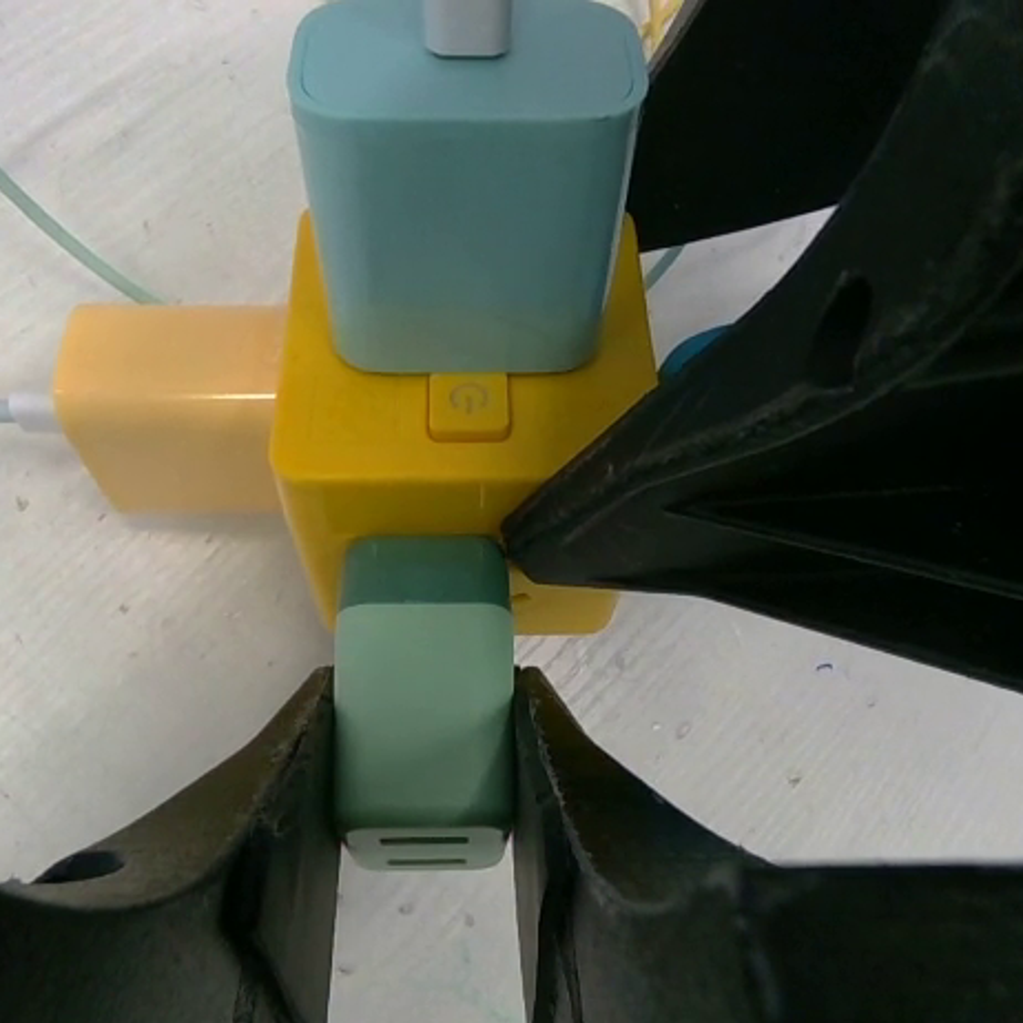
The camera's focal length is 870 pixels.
Roughly how long would you say the mint green plug near (421, 687) is?
[A] 0.018 meters [B] 0.030 meters [C] 0.079 meters [D] 0.049 meters
D
I'd like to know the width of the mint green plug near (421, 687).
[A] 0.041 meters [B] 0.024 meters
B
If I'm looking through this camera, how far away is the mint green plug near (421, 687)?
[A] 0.174 meters [B] 0.120 meters
B
